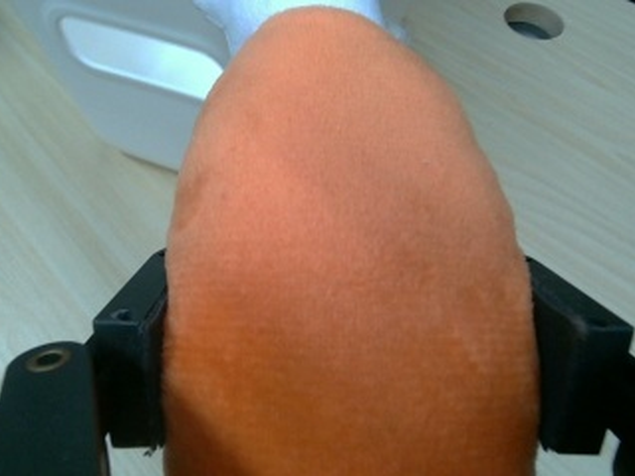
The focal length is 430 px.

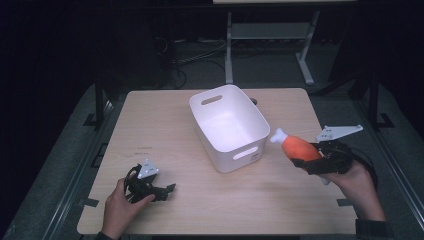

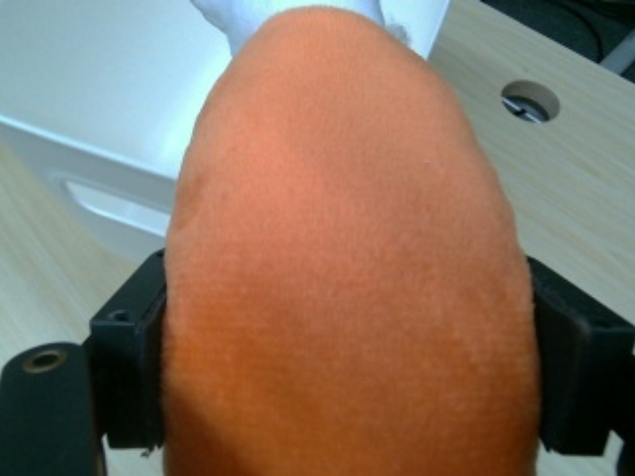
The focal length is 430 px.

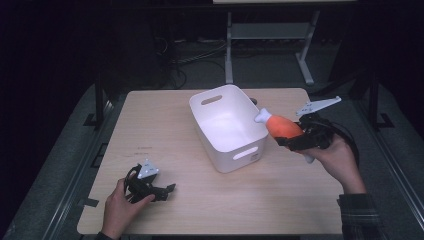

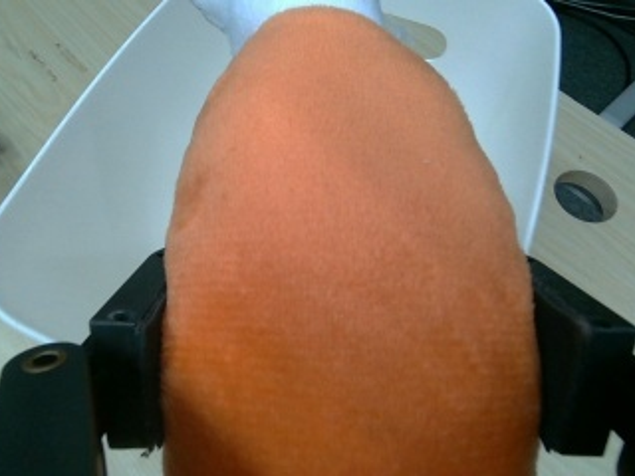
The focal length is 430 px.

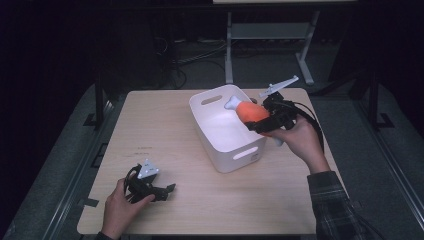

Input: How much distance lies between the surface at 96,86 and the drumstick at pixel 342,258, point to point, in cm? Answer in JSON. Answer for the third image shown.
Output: {"estimate_cm": 25.4}
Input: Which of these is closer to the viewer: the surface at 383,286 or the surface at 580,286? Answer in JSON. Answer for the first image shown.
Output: {"estimate": "surface at 383,286"}
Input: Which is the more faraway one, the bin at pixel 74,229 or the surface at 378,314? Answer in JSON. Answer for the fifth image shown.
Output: {"estimate": "bin at pixel 74,229"}
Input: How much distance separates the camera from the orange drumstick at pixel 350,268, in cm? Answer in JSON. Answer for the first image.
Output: {"estimate_cm": 6.5}
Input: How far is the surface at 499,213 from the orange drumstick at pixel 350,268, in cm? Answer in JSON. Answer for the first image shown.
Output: {"estimate_cm": 3.0}
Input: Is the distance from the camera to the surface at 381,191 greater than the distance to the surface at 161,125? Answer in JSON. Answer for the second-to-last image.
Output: {"estimate": false}
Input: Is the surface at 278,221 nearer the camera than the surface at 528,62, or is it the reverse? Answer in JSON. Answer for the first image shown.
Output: {"estimate": "surface at 278,221"}
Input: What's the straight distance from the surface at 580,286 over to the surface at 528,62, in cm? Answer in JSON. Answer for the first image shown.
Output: {"estimate_cm": 19.2}
